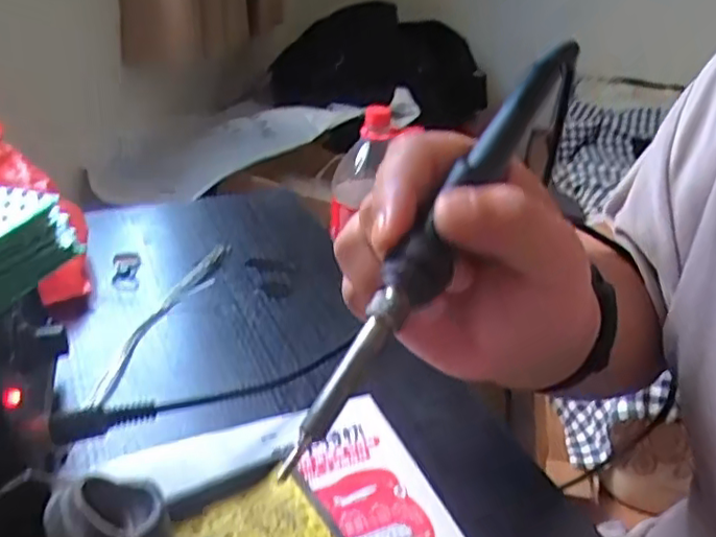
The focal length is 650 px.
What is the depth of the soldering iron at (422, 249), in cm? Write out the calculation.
Edge pixels: (576, 61), (279, 471)
Actual span across the line of sight ≈ 17.4 cm
Apparent span = √((576 − 279)² + (471 − 61)²) = 506 px
Depth = focal length × actual span ÷ apparent span = 650 × 17.4 ÷ 506 = 22.4 cm
